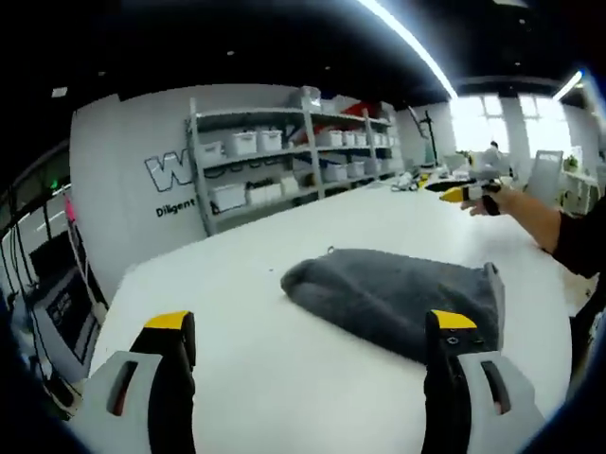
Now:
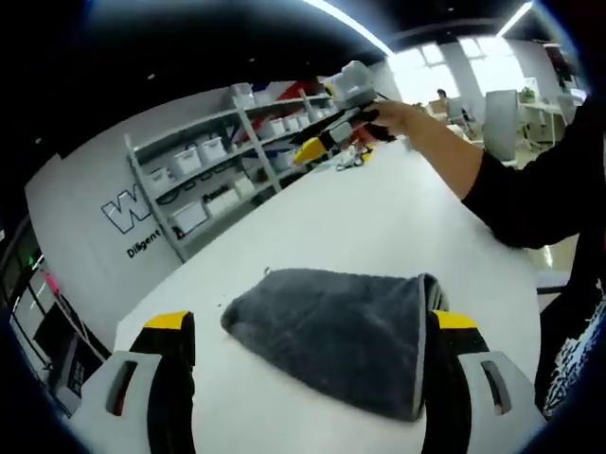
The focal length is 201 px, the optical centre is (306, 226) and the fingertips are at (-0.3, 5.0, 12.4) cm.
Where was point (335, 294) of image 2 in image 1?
[414, 272]
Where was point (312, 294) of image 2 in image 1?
[390, 270]
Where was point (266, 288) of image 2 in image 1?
[338, 259]
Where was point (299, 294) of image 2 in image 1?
[376, 268]
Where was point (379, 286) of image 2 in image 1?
[452, 271]
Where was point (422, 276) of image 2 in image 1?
[489, 265]
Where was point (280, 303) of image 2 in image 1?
[357, 272]
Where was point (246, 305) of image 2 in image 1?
[320, 267]
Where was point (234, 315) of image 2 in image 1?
[302, 275]
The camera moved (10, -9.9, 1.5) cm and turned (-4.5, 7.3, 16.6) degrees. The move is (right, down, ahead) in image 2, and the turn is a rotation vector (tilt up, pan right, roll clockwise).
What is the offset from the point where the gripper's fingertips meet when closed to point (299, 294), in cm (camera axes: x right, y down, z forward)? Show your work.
In image 1: (376, 268)
Lens distortion: small
With the camera's turn undone = (376, 268) rotated by (4.5, -7.3, -16.6) degrees = (354, 234)
Parallax in y = 234 - 294 = -60 px
Pixels from centre = 234 - 226 = 8 px
Depth = (focal length * move down - pixels from centre * move ahead) / parallax = (201 * (-9.9) - 8 * 1.5) / (-60) = (-1989.9 - 12) / (-60) = -2001.9 / (-60) = 33.4 cm
Right of the camera ≈ -1.2 cm
Down from the camera ≈ 11.7 cm
From the fingertips = (right, down, depth) - fingertips = (-1.2, 11.7, 33.4) - (-0.3, 5.0, 12.4) = (-0.9, 6.7, 21.0) cm
Between the fingers? no
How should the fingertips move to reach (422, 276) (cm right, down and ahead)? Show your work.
In image 1: (489, 265)
Lens distortion: too large to triangulate
Estimated depth ≈ 21.7 cm
Right of the camera ≈ 14.6 cm
Down from the camera ≈ 6.3 cm
From the fingertips = (right, down, depth) - fingertips = (14.6, 6.3, 21.7) - (-0.3, 5.0, 12.4) = (14.9, 1.3, 9.3) cm
Between the fingers? no
